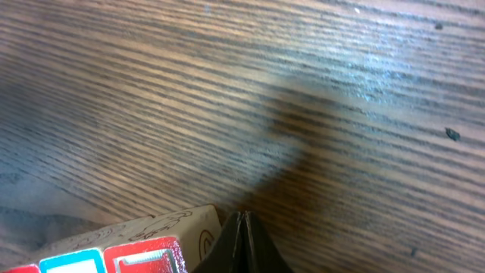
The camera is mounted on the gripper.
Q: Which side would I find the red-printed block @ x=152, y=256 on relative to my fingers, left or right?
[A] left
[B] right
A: [A] left
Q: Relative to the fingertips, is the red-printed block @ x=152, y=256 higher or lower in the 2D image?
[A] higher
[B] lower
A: [B] lower
